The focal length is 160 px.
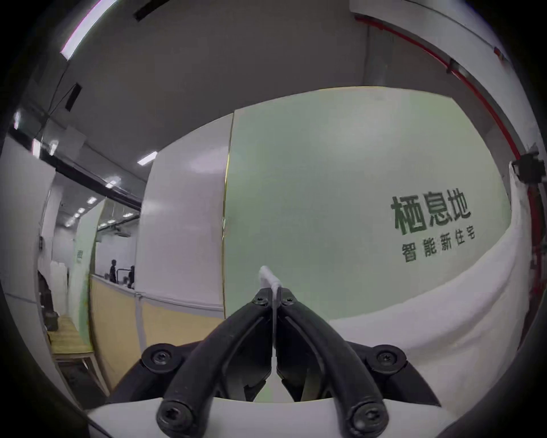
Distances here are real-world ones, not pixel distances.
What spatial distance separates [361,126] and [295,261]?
17.31 inches

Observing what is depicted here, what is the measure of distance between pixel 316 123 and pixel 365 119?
166 millimetres

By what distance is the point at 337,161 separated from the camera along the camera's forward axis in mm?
385

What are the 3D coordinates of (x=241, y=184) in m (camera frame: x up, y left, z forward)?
(0.099, 0.091, 0.439)

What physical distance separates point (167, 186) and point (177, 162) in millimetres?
117

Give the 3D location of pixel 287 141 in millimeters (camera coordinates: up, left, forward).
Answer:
(230, -42, 444)

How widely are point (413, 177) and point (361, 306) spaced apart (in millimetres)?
348

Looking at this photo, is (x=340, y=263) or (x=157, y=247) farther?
(x=157, y=247)

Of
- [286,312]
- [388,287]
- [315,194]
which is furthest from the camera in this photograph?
[315,194]

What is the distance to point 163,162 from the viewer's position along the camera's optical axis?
25.30 inches

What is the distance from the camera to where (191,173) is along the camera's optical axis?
533 millimetres

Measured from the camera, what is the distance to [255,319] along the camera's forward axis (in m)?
0.07

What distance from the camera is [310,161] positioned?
0.41 m

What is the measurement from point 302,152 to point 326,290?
353 mm

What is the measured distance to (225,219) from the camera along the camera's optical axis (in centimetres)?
41.9

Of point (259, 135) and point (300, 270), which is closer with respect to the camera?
point (300, 270)

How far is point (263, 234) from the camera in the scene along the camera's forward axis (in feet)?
1.24

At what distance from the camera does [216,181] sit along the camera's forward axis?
1.562ft

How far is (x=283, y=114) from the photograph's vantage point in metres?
0.49

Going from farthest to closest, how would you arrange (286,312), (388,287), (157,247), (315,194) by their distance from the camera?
(157,247)
(315,194)
(388,287)
(286,312)

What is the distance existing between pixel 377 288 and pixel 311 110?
55.1cm

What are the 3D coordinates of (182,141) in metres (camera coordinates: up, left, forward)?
(0.374, 0.434, 0.641)
